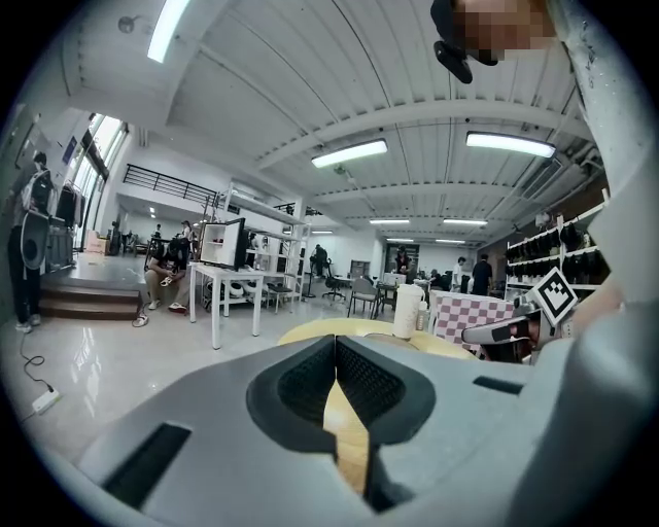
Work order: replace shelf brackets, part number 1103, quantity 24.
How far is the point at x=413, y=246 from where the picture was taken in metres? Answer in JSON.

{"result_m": 4.86}

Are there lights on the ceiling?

Yes, several.

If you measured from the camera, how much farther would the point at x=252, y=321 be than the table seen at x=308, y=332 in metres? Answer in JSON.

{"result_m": 1.53}

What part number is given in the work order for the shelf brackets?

The part number for the shelf brackets is 1103.

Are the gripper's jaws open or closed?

Nearly closed, tips touching

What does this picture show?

A wide-angle view past a grey gripper with black pads shows a large white room with tables, chairs, shelves and several people.

